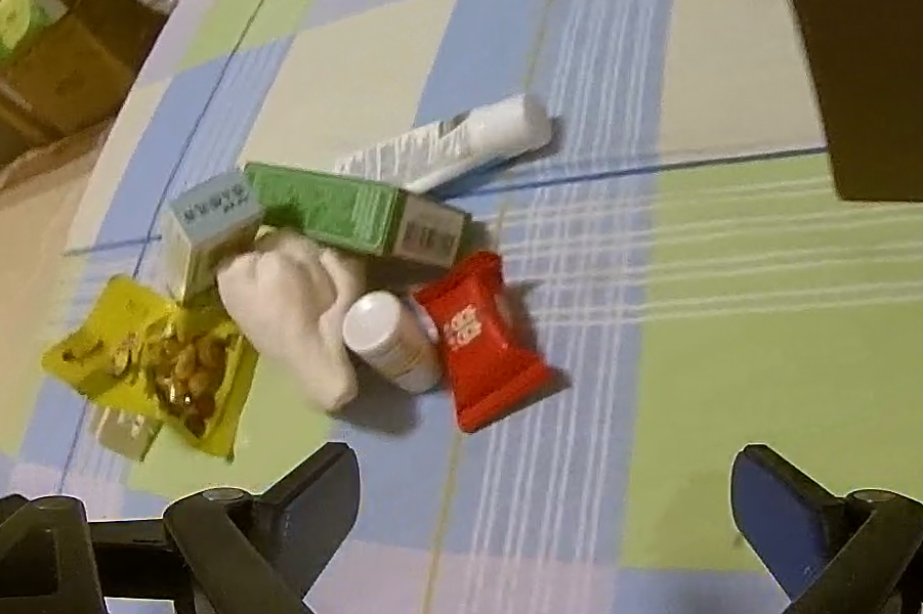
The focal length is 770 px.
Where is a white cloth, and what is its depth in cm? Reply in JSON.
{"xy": [292, 309], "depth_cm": 30.8}
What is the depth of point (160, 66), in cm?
61.8
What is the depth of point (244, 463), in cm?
35.4
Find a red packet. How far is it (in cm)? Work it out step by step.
Position in the image: (487, 355)
Edge pixels: (447, 274), (512, 411)
Apparent size = √((512 − 447)² + (411 − 274)²) = 152 px
Physical size ≈ 6.4 cm
Depth = focal length × physical size / apparent size = 770 × 6.4 / 152 = 32.4 cm
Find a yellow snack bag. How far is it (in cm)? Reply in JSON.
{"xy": [154, 360], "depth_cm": 35.4}
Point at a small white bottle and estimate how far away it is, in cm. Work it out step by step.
Position in the image: (389, 340)
Edge pixels: (374, 370), (416, 316)
Apparent size = √((416 − 374)² + (370 − 316)²) = 68 px
Physical size ≈ 2.9 cm
Depth = focal length × physical size / apparent size = 770 × 2.9 / 68 = 32.8 cm
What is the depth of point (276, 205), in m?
0.35
